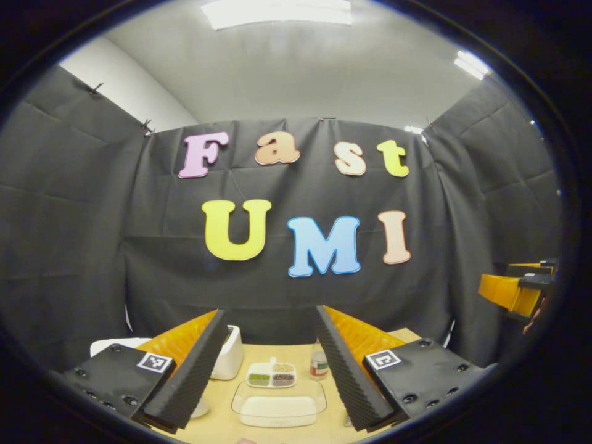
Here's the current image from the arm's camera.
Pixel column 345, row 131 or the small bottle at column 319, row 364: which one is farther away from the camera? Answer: pixel column 345, row 131
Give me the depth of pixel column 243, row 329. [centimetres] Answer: 85.6 centimetres
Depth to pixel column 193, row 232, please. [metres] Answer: 0.924 metres
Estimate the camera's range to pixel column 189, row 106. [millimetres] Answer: 2212 millimetres
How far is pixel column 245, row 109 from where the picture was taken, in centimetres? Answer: 247.3 centimetres
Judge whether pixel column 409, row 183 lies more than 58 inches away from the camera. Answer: no
